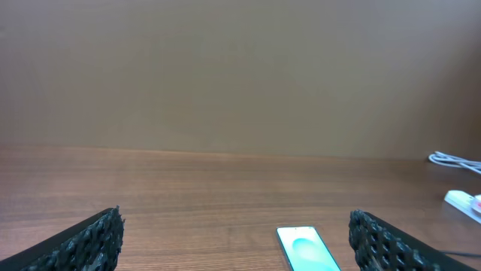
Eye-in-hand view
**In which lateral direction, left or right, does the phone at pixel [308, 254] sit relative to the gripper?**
right

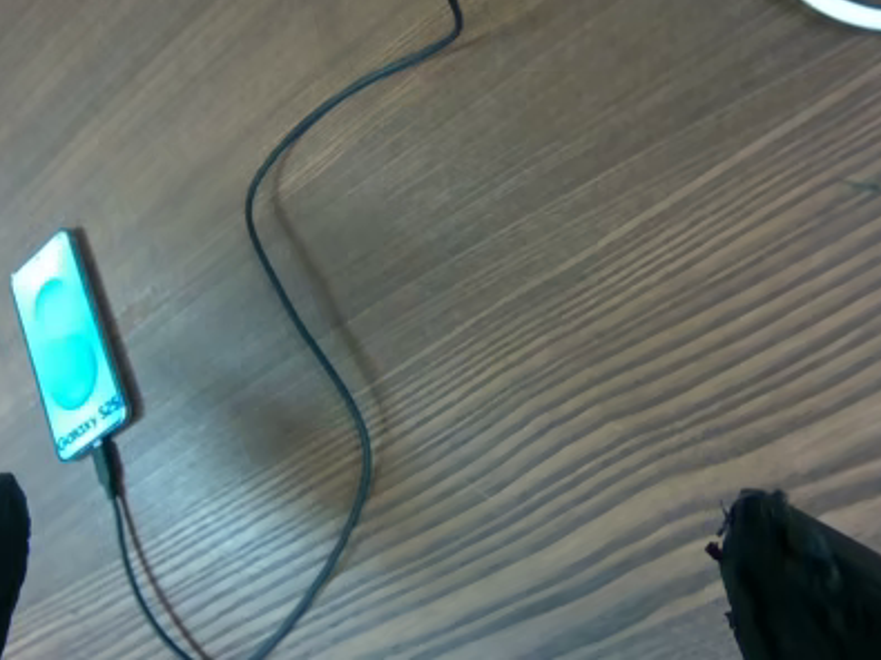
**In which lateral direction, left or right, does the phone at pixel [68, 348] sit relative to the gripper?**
left

